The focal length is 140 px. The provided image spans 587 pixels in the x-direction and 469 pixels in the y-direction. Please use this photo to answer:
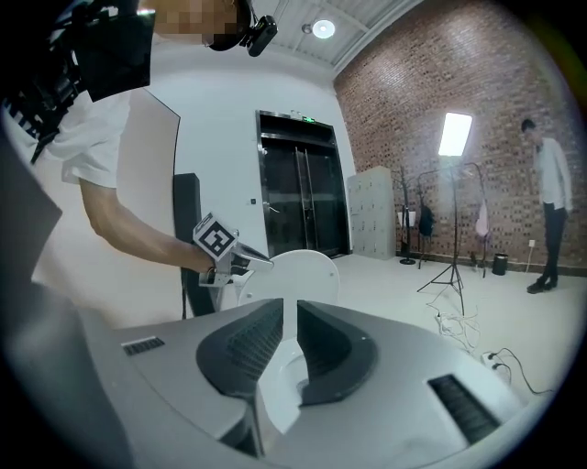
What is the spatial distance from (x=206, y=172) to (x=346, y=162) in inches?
121.77

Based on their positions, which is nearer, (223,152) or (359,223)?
(223,152)

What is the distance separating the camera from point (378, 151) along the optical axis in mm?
2493

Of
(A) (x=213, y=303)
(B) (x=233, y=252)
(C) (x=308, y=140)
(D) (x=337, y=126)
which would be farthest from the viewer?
(D) (x=337, y=126)

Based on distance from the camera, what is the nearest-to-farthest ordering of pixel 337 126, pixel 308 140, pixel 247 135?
pixel 247 135 < pixel 308 140 < pixel 337 126

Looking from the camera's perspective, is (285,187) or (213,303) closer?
(213,303)

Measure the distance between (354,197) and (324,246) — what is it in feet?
4.354

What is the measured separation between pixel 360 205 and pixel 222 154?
2.921 meters

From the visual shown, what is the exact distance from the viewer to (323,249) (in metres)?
3.076

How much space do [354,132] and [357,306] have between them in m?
3.886

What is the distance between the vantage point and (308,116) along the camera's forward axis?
269.3 cm

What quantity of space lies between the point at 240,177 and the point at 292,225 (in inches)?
52.28

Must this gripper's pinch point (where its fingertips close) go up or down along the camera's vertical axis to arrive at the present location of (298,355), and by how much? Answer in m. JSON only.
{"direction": "down", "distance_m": 0.393}

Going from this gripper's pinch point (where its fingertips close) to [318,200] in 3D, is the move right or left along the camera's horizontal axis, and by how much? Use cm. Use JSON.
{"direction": "right", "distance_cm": 67.4}

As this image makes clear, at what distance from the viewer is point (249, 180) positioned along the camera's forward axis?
228.5 centimetres

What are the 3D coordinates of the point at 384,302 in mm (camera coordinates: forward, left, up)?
(1175, -997, -733)

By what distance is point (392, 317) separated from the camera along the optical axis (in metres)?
0.941

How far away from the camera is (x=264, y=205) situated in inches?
94.68

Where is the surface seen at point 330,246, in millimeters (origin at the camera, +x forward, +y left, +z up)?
(3162, -985, -341)

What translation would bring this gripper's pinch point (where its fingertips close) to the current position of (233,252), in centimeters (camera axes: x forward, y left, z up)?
(16.7, 10.8, 1.2)

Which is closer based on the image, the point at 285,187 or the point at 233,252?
the point at 233,252

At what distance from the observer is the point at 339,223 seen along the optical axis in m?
3.225

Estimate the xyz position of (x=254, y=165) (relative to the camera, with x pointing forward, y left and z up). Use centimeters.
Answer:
(231.0, 61.6, 121.1)

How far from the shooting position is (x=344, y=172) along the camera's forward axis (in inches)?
120.35

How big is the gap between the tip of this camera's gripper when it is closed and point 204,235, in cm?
20.4

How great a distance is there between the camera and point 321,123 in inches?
109.66

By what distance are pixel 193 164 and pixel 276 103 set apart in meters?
2.206
